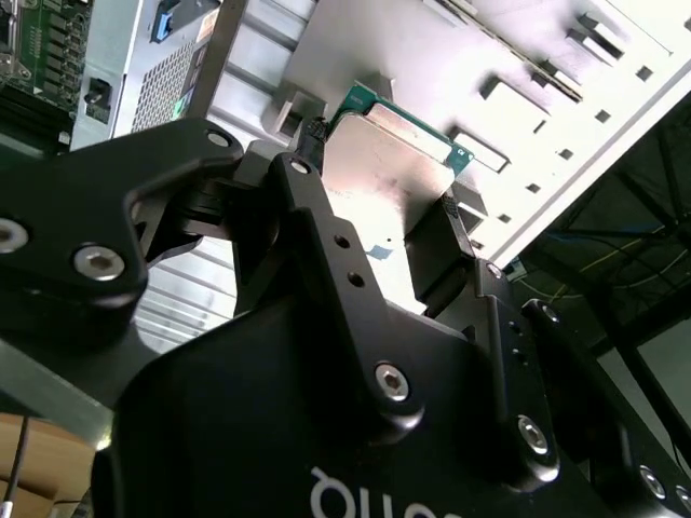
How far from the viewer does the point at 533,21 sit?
0.307 m

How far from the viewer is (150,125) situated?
0.259m

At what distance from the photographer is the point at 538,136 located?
0.360m

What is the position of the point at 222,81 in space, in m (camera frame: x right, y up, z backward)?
(-0.097, 0.143, -0.345)

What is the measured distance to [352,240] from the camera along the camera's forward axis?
0.308ft

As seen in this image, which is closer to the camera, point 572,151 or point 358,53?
point 358,53

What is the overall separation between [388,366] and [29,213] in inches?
2.37

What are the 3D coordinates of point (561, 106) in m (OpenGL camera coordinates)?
(0.177, 0.122, -0.343)

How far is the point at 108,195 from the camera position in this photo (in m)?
0.075

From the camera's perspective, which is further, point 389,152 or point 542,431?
point 389,152

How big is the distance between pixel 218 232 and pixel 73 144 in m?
0.139

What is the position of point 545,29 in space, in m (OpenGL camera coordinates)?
(0.149, 0.167, -0.310)

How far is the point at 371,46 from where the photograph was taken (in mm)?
322

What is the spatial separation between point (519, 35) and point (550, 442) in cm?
32.3

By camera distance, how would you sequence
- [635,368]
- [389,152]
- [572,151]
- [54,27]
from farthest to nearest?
[635,368]
[572,151]
[54,27]
[389,152]

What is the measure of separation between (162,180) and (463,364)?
7.4 centimetres

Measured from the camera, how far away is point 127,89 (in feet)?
0.628

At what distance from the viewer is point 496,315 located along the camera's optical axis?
0.102 meters

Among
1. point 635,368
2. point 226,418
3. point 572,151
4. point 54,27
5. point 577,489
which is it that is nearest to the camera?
point 226,418

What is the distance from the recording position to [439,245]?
0.144 metres

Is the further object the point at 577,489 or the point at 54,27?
the point at 54,27

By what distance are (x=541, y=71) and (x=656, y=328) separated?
1.222m
